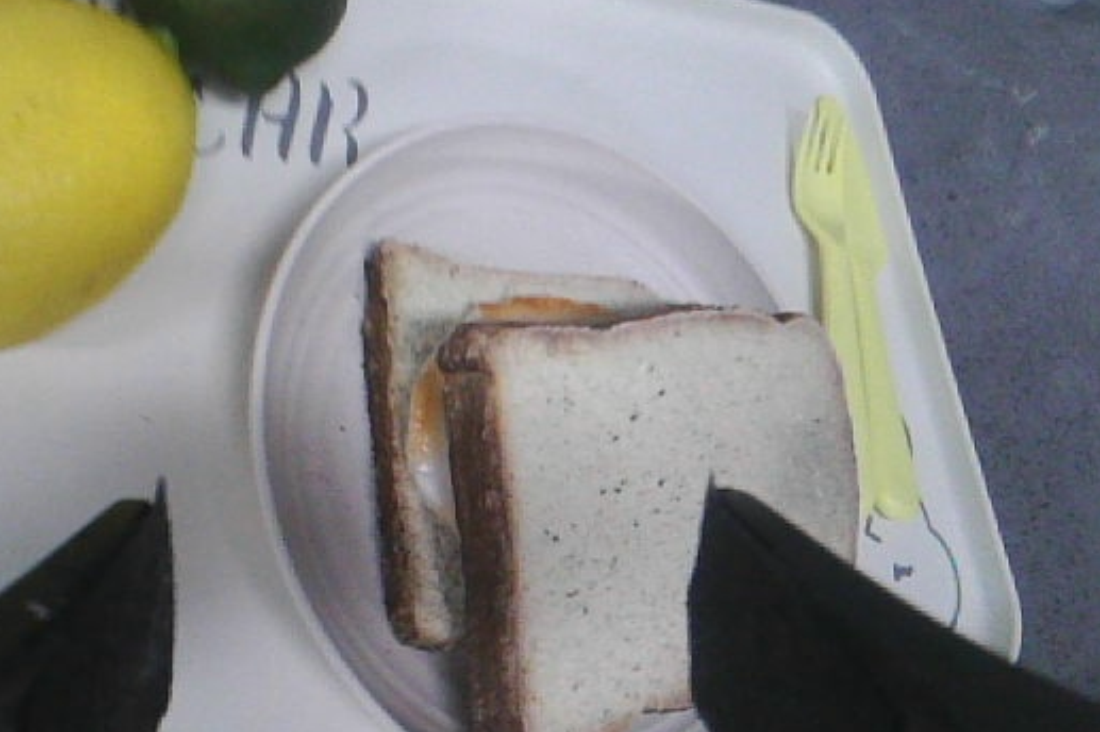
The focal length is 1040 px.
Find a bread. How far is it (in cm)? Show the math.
Location: (594, 435)
Edge pixels: (639, 319), (671, 707)
Apparent size = √((671 - 639)² + (707 - 319)²) = 389 px
Real size ≈ 10.1 cm
Distance from the camera = focal length · real size / apparent size = 1040 · 10.1 / 389 = 27.0 cm
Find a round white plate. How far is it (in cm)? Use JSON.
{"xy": [520, 196], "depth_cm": 34.0}
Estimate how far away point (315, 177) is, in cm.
30.6
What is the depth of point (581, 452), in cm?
25.7
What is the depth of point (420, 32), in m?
0.339
